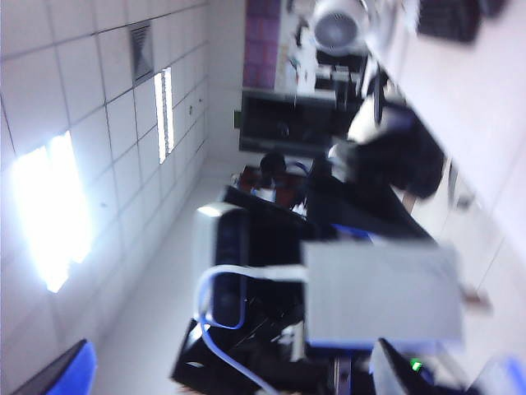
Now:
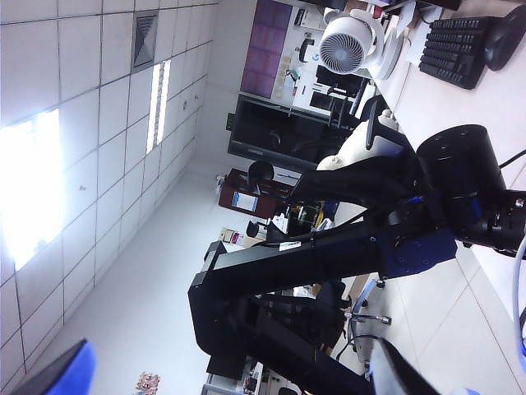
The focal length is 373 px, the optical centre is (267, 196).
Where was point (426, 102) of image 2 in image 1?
[428, 68]
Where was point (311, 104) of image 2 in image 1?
[316, 87]
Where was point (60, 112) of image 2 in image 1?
[71, 134]
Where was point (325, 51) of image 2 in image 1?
[321, 32]
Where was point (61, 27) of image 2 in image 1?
[59, 53]
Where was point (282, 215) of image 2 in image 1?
[301, 204]
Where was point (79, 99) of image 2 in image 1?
[87, 119]
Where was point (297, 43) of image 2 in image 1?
[291, 29]
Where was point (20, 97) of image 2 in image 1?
[31, 126]
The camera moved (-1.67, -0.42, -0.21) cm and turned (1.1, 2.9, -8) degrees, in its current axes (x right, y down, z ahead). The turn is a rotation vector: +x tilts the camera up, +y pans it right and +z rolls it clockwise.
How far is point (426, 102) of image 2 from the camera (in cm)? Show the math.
In image 1: (428, 68)
Lens distortion: small
Corrected for the turn = (428, 68) rotated by (-1.1, -2.9, 8) degrees = (420, 100)
Shift in x = 420 - 426 = -6 px, too small to triangulate
Estimated depth ~ 104.6 cm
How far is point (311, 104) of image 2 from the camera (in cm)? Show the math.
In image 1: (316, 87)
Lens distortion: small
Corrected for the turn = (316, 87) rotated by (-1.1, -2.9, 8) degrees = (311, 102)
Shift in y = 102 - 104 = -2 px, too small to triangulate
Estimated depth ~ 544.7 cm
